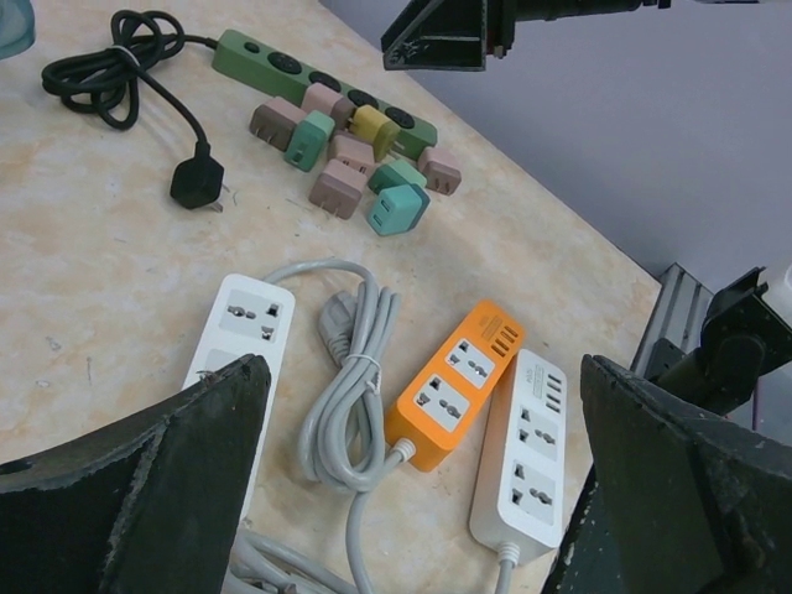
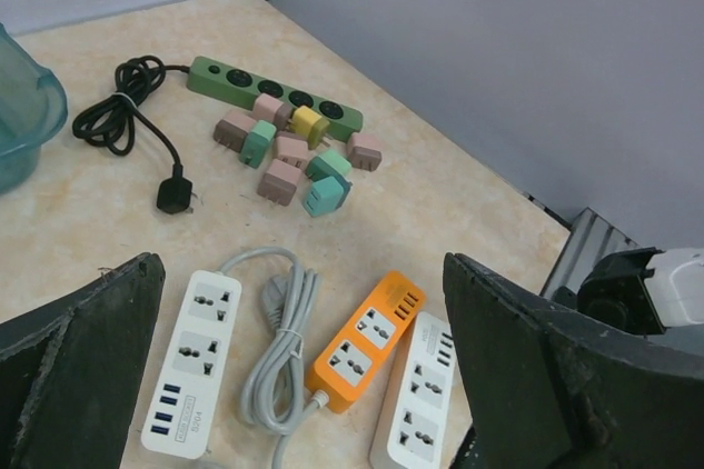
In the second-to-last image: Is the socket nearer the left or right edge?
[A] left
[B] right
B
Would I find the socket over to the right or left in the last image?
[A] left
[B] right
A
